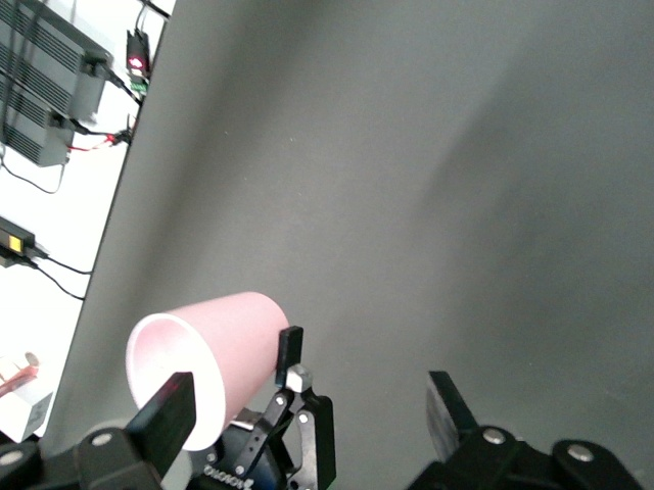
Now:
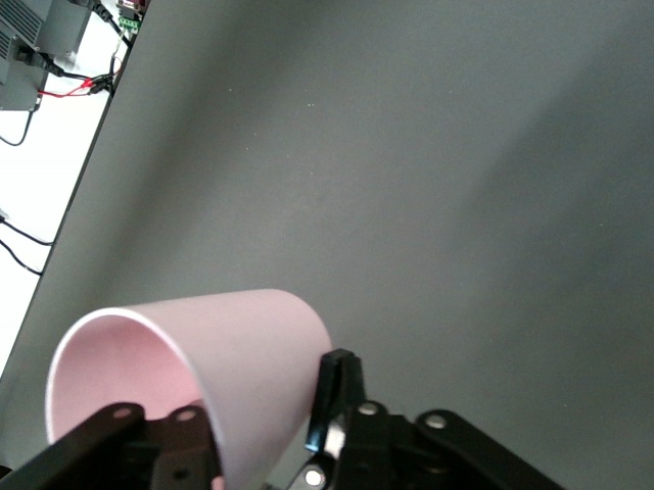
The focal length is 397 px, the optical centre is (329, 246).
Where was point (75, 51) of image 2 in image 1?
[95, 112]
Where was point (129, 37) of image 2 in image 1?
[139, 97]
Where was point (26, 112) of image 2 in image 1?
[59, 166]
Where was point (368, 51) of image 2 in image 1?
[333, 93]
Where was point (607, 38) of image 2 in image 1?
[517, 68]
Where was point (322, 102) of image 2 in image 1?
[301, 136]
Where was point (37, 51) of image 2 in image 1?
[67, 118]
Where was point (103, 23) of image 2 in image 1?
[117, 89]
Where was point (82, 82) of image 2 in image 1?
[105, 137]
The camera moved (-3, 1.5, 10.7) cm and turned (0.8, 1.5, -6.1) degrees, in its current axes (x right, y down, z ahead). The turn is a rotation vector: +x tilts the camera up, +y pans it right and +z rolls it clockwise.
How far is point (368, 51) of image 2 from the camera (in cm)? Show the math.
In image 1: (333, 93)
Lens distortion: small
Corrected for the turn = (333, 93) rotated by (-0.8, -1.5, 6.1) degrees = (338, 100)
Shift in y = 100 - 51 = 49 px
Pixels from centre = 100 - 246 = -146 px
Depth = (focal length × move down - pixels from centre × move ahead) / shift = (397 × 1.5 - (-146) × 10.7) / 49 = (595.5 - (-1562.2)) / 49 = 2157.7 / 49 = 44.0 cm
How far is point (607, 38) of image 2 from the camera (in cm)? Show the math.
In image 1: (517, 68)
Lens distortion: small
Corrected for the turn = (517, 68) rotated by (-0.8, -1.5, 6.1) degrees = (521, 97)
Shift in x = 521 - 607 = -86 px
Pixels from centre = 521 - 329 = 192 px
Depth = (focal length × move right - pixels from centre × move ahead) / shift = (397 × (-3) - 192 × 10.7) / (-86) = (-1191 - 2054.4) / (-86) = -3245.4 / (-86) = 37.7 cm
